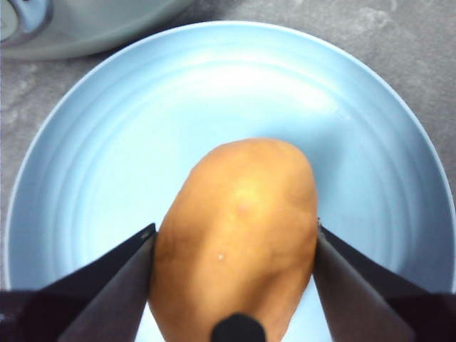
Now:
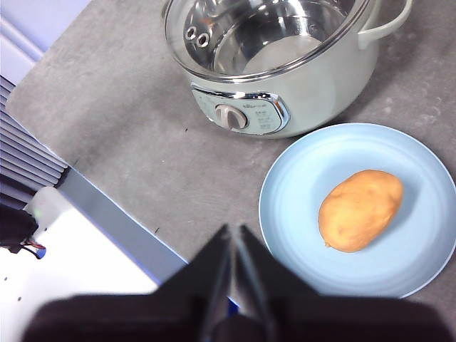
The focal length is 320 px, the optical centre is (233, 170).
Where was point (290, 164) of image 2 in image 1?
[92, 123]
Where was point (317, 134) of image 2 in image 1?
[148, 49]
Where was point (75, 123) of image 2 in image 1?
out of view
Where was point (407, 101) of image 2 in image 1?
out of view
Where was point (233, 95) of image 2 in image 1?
out of view
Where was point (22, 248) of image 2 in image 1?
out of view
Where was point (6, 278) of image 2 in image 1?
out of view
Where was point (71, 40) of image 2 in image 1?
out of view
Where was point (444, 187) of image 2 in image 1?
[413, 171]
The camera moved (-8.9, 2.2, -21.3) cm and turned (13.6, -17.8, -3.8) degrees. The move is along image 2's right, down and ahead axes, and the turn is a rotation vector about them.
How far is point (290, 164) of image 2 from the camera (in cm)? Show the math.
In image 1: (92, 123)
Lens distortion: small
Without the rotation = (92, 123) rotated by (-13.6, 17.8, 3.8) degrees = (201, 195)
Disparity in x = 201 - 290 = -89 px
Pixels from centre = 201 - 233 = -32 px
Depth = (focal length * move right - pixels from centre * move ahead) / disparity = (320 * (-8.9) - (-32) * (-21.3)) / (-89) = (-2848 - 681.6) / (-89) = -3529.6 / (-89) = 39.7 cm
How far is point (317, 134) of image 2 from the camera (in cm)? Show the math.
In image 1: (148, 49)
Lens distortion: small
Without the rotation = (148, 49) rotated by (-13.6, 17.8, 3.8) degrees = (257, 131)
Disparity in x = 257 - 317 = -60 px
Pixels from centre = 257 - 233 = 24 px
Depth = (focal length * move right - pixels from centre * move ahead) / disparity = (320 * (-8.9) - 24 * (-21.3)) / (-60) = (-2848 - (-511.2)) / (-60) = -2336.8 / (-60) = 38.9 cm
